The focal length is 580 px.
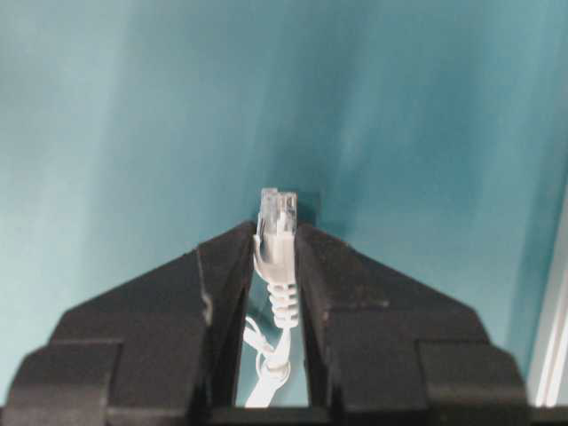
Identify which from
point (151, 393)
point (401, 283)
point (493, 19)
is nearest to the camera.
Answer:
point (151, 393)

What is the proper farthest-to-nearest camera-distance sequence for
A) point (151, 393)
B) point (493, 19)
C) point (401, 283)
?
point (493, 19)
point (401, 283)
point (151, 393)

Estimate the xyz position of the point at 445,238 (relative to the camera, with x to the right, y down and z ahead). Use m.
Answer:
(0.049, 0.005, 0.173)

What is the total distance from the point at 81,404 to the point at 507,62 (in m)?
0.145

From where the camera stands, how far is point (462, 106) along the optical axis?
0.165 metres

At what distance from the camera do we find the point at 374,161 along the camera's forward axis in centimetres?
16.8

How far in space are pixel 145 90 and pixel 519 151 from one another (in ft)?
0.353

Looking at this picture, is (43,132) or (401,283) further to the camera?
(43,132)

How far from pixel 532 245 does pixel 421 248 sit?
0.033 metres

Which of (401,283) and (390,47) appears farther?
(390,47)

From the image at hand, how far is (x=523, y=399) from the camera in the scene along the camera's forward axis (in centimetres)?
6.7

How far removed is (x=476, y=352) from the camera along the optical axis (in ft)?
0.241

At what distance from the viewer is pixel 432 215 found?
0.172 metres

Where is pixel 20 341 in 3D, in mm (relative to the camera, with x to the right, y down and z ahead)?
(-76, 35, 169)

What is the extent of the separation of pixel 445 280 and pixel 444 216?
20 millimetres

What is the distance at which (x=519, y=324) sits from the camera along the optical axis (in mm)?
178

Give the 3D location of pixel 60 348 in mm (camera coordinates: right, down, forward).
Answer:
(-27, 16, 72)

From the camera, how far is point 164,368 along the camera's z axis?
0.069 meters

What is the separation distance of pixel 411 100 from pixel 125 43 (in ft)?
0.263

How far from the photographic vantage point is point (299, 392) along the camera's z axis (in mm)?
184

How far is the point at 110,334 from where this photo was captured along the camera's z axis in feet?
0.248

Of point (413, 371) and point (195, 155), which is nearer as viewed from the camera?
point (413, 371)

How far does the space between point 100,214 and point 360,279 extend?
0.093 metres
